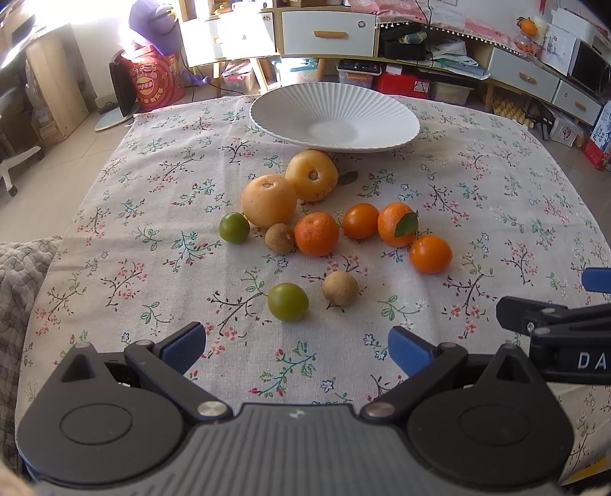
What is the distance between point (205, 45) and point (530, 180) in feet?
3.895

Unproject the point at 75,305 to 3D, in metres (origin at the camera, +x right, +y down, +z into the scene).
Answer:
(-0.223, 0.045, 0.222)

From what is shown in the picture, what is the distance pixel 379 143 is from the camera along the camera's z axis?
0.307 metres

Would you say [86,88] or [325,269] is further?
[86,88]

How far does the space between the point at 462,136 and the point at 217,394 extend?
45.6 centimetres

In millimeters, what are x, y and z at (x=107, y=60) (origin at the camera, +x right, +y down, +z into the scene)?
(-1076, -1137, 1034)

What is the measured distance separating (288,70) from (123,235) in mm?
1119

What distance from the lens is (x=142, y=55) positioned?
2.893 ft

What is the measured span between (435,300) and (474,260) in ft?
0.220

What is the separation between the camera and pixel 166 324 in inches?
8.40

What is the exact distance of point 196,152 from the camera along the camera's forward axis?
337 millimetres

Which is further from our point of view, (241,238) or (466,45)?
(466,45)

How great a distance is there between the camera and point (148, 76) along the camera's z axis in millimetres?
978

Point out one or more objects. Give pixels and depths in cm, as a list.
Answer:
- empty white ribbed bowl (382, 111): 34.7 cm
- floral tablecloth (126, 214): 28.9 cm

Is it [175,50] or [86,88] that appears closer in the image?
[175,50]

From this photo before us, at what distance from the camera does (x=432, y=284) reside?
0.221 metres

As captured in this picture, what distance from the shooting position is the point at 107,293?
9.05 inches

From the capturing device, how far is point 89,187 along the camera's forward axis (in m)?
0.856
